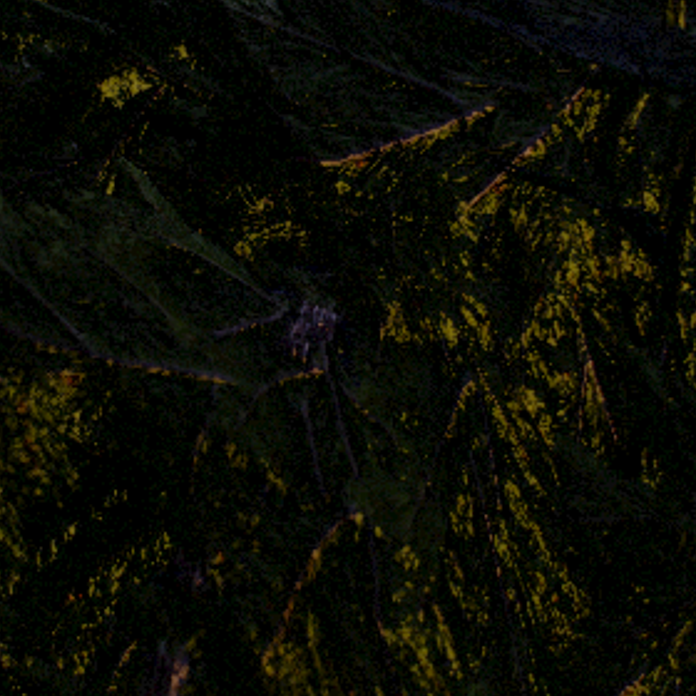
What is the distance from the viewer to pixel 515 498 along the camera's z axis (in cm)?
113

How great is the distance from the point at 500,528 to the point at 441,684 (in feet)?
0.95

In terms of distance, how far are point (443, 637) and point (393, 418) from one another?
0.20m

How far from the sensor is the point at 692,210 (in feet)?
3.53

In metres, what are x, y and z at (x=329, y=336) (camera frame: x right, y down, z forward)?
(-0.02, -0.02, 0.90)

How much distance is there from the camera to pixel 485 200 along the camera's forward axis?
1308 mm

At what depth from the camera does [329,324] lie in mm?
914

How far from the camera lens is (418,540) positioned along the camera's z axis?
84cm

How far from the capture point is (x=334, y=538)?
28.3 inches

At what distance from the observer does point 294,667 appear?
22.5 inches

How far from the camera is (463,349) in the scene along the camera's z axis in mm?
1150

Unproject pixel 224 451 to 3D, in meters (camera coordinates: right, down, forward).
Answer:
(-0.11, 0.08, 0.69)

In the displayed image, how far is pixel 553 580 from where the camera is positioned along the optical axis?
3.76 feet

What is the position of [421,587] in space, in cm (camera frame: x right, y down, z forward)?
(6, 21, 81)
